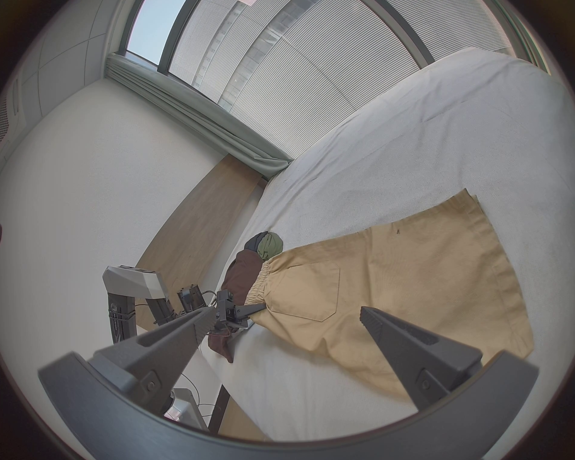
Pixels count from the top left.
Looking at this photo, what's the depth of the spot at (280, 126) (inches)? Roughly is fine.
roughly 46 inches
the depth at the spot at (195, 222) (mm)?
roughly 964 millimeters
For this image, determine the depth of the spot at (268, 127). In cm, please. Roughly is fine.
roughly 119 centimeters
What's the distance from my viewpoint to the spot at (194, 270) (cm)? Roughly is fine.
roughly 86 centimeters
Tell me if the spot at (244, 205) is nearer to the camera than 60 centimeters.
no
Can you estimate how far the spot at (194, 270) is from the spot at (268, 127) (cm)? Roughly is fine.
roughly 124 centimeters
